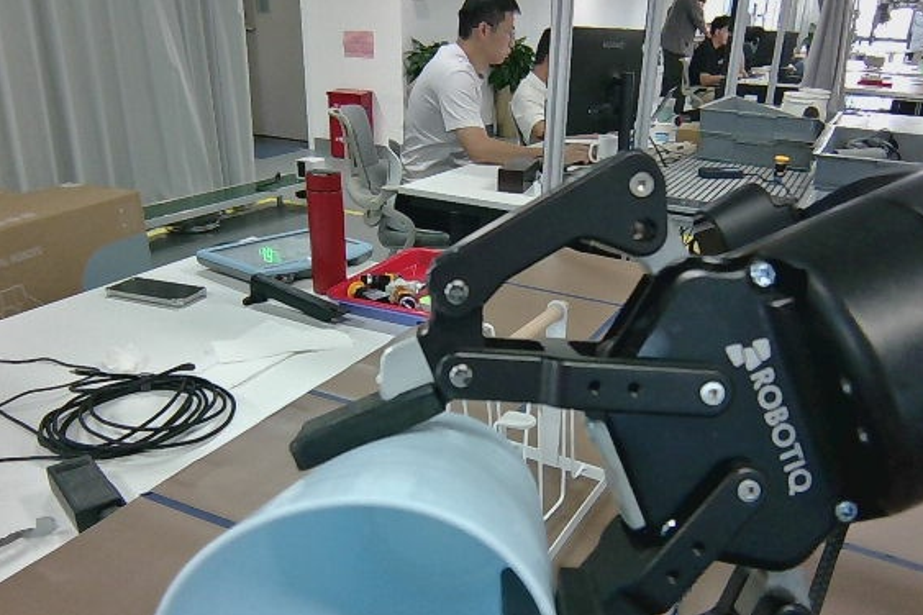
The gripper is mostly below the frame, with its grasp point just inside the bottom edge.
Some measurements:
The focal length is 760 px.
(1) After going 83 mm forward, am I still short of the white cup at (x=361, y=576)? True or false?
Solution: false
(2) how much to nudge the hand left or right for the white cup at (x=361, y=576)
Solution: 49 mm to the left
